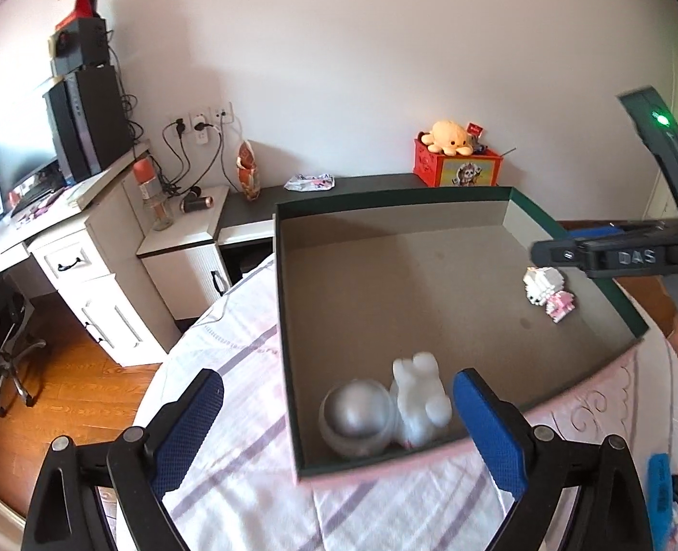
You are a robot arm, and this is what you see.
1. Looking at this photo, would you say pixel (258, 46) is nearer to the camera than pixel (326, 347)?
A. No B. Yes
A. No
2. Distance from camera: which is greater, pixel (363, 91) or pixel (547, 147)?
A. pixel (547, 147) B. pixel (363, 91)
A. pixel (547, 147)
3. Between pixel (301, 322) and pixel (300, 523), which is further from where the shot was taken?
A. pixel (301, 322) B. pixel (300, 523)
A. pixel (301, 322)
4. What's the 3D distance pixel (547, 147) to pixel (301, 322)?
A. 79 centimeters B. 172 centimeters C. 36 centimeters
B. 172 centimeters
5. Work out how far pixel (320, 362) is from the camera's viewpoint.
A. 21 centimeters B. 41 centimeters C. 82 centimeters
A. 21 centimeters
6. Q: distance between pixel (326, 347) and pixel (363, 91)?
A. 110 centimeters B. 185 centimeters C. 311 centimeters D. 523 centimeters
A. 110 centimeters
